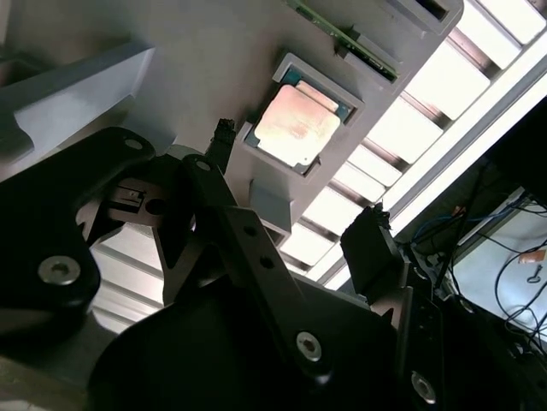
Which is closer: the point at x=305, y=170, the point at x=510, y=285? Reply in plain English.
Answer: I'd say the point at x=305, y=170.
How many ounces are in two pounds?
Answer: 32 ounces
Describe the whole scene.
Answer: Black gripper fingers fill the lower part of the view, in front of a grey fixture holding a small square part with a shiny top and a green circuit board strip. Bright white slats run beside the fixture, and dark cables lie over at the right.
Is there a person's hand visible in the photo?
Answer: No, there isn't.
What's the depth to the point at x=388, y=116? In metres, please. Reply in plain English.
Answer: Estimated at 0.227 meters.
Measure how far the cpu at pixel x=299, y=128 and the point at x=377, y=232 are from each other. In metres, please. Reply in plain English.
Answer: It's about 0.097 meters.
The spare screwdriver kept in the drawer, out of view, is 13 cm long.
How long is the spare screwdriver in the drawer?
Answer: The spare screwdriver is 13 cm long.
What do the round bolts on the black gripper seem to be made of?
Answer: Metal
